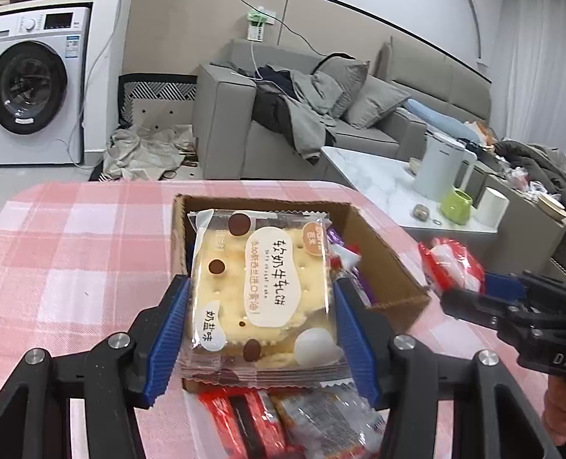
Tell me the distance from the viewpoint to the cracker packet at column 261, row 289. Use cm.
Roughly 12.5 centimetres from the viewpoint.
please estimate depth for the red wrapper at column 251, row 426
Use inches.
Roughly 9.1 inches from the viewpoint.
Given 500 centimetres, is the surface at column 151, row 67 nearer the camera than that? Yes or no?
Yes
